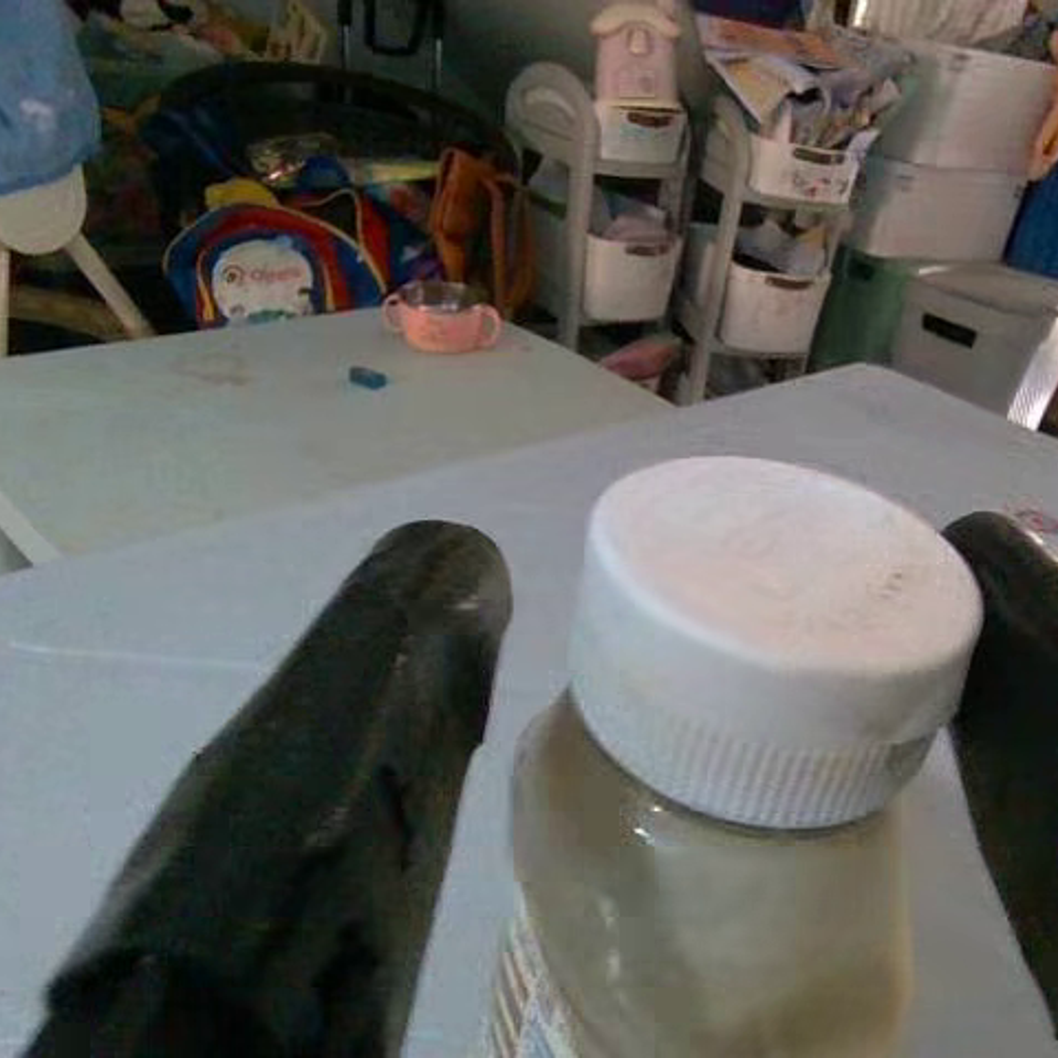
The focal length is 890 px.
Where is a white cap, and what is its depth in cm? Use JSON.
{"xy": [770, 629], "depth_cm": 6.9}
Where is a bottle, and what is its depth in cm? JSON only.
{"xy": [721, 818], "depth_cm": 7.5}
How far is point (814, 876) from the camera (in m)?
0.079
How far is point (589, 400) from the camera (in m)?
1.067
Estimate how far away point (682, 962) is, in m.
0.083
